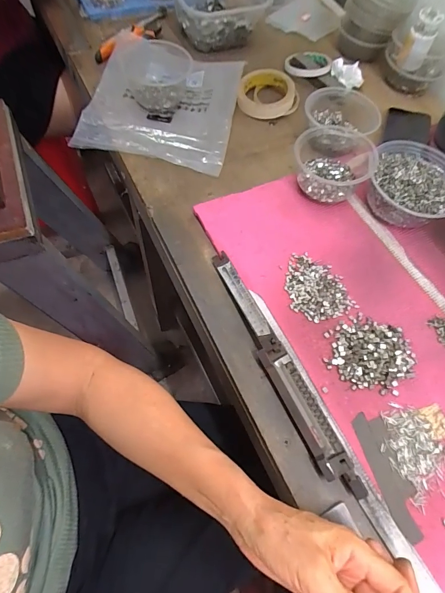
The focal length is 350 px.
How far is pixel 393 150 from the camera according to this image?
19.90 inches

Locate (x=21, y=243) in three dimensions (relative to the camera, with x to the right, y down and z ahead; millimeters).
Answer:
(-306, -80, 538)

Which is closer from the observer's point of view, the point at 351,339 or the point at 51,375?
the point at 51,375

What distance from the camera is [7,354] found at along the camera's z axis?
284 millimetres

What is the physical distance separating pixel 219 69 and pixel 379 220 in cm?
37.7

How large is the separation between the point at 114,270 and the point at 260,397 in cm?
78.3

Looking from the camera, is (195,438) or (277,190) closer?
(195,438)

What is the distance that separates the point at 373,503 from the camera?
1.165ft

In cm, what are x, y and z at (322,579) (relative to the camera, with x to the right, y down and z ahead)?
(6.7, 19.0, 23.7)

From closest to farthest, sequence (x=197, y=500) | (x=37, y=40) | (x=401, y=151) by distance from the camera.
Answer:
(x=197, y=500) < (x=401, y=151) < (x=37, y=40)

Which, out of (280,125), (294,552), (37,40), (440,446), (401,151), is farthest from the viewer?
(37,40)

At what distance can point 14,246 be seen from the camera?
1.756ft

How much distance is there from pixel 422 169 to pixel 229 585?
0.585 meters

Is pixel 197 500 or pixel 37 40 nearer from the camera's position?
pixel 197 500

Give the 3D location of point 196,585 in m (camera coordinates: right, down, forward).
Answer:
(-0.031, 0.340, 0.416)

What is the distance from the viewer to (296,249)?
1.575 feet

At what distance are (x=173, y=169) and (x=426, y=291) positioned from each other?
15.75 inches

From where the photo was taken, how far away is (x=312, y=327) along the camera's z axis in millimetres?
435

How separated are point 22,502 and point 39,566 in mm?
107

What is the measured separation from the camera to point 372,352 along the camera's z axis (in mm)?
409

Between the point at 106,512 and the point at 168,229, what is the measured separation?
1.224ft

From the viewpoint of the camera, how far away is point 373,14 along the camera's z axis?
0.606 meters

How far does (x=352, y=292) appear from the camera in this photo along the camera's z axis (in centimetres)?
46.0
